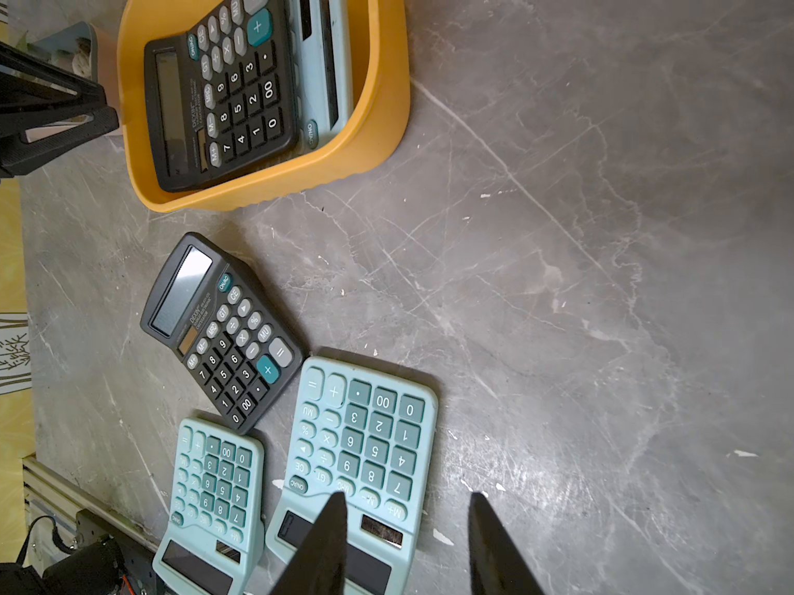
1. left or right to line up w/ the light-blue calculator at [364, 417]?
left
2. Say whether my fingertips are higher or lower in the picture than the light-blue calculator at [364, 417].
lower
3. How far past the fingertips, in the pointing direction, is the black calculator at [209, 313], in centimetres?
22.5
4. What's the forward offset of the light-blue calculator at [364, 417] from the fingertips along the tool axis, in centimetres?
13.8
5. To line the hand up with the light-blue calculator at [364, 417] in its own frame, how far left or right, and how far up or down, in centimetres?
2.7 left; 9.4 down
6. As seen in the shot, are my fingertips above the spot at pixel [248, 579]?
yes
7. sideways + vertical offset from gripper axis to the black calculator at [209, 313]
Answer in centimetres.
17.9 left; 5.8 down
